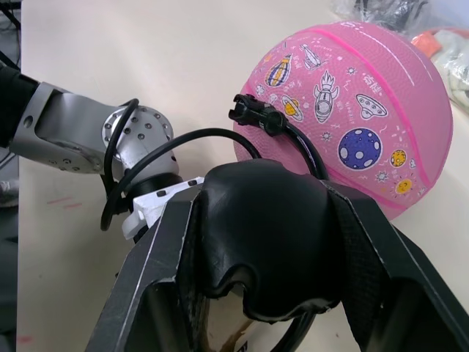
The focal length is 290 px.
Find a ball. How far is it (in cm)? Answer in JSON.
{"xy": [352, 110], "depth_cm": 18.6}
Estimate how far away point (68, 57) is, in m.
0.459
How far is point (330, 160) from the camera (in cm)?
19.4
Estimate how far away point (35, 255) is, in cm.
24.4
